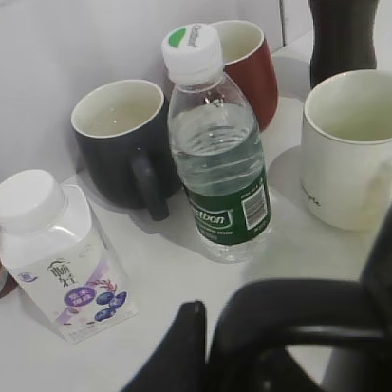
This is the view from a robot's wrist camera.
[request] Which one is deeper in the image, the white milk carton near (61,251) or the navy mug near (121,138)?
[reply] the navy mug
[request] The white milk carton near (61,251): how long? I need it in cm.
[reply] 12.5cm
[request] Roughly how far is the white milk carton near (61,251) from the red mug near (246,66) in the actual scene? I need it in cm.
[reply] 23.4cm
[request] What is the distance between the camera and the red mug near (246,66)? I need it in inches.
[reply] 16.1in
